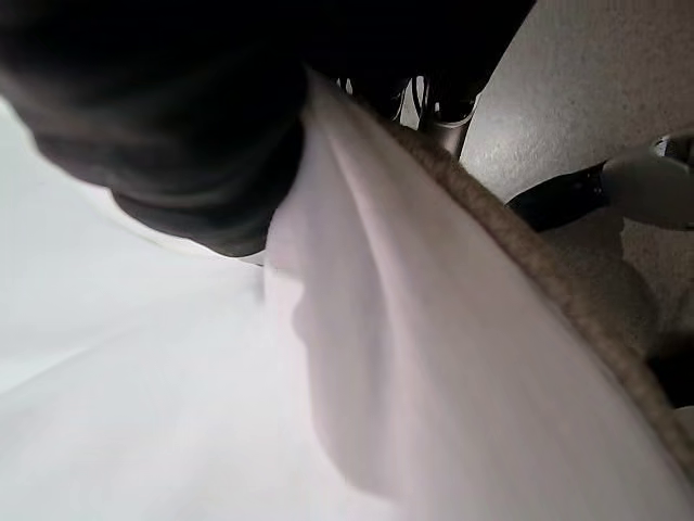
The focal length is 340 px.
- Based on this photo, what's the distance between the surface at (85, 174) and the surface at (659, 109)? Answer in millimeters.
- 820 millimeters
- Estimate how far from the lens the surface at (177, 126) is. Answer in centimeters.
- 6.1 centimeters
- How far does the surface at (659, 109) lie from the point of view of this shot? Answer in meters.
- 0.565 meters
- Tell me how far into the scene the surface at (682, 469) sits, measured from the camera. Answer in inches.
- 2.5 inches
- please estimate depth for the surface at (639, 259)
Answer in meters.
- 0.558 meters
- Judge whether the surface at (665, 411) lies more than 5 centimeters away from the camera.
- Yes
